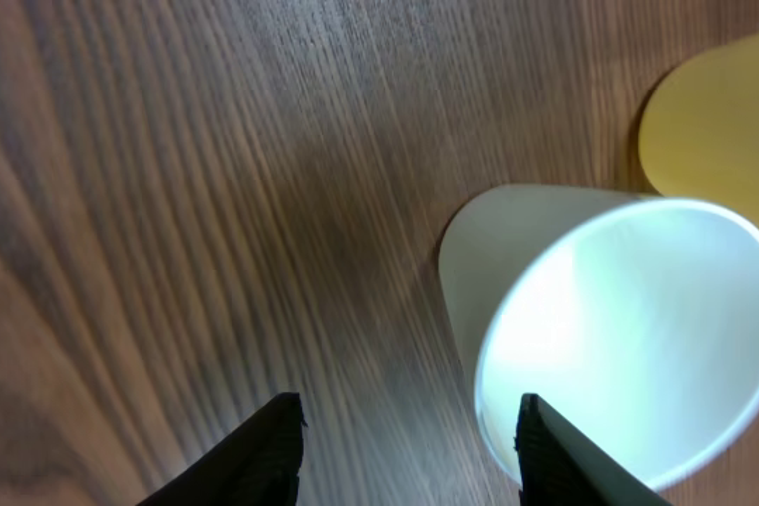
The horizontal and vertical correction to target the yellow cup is nine centimetres right and five centimetres up.
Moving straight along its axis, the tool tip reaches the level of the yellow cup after five centimetres.
